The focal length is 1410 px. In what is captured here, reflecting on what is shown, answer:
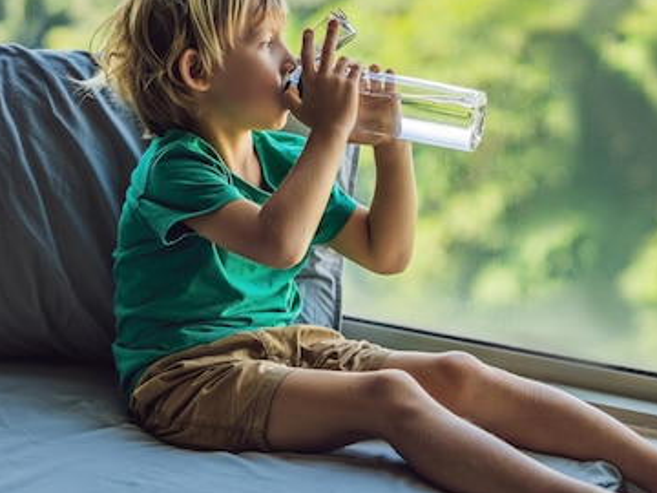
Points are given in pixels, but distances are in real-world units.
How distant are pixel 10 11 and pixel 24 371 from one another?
0.81 metres

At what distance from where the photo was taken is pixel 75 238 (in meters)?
1.85

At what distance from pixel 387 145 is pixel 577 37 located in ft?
1.01

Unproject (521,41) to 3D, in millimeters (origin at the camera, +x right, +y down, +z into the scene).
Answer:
(260, -278, 1900)

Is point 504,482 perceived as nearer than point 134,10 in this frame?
Yes

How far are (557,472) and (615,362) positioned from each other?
0.44 m

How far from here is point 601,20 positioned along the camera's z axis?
1841mm

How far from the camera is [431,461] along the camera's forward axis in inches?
57.5

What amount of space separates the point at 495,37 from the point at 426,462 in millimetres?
695

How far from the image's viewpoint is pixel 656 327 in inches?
73.8

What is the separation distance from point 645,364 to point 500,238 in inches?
10.3

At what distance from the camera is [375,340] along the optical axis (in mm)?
2071

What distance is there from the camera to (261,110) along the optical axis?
1.70 meters

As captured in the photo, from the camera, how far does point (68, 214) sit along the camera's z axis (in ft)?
6.09

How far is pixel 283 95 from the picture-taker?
1688 mm

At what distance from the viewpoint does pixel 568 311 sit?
1.93 m

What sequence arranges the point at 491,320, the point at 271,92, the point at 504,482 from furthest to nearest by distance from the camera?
1. the point at 491,320
2. the point at 271,92
3. the point at 504,482

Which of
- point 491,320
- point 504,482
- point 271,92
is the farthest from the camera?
point 491,320

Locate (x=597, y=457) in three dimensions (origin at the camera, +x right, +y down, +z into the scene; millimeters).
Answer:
(305, 239, 1601)

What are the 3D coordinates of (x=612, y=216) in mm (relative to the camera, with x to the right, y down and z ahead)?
(378, -40, 1874)

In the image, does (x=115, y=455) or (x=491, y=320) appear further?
(x=491, y=320)

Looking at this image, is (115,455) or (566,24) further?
(566,24)

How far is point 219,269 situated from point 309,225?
0.50 feet
